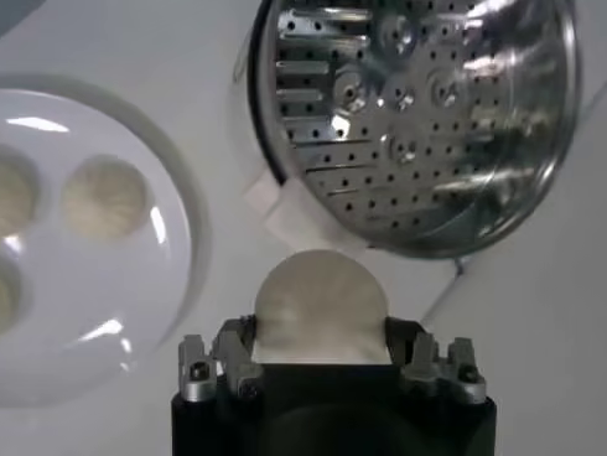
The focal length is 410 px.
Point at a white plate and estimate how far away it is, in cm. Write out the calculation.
Location: (102, 290)
Edges: (45, 94), (45, 403)
Apparent size = 403 - 94 = 309 px
True size ≈ 33.3 cm
Depth = focal length · true size / apparent size = 410 · 33.3 / 309 = 44.2 cm
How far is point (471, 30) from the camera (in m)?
0.409
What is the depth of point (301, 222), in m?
0.326
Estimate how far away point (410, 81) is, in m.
0.397
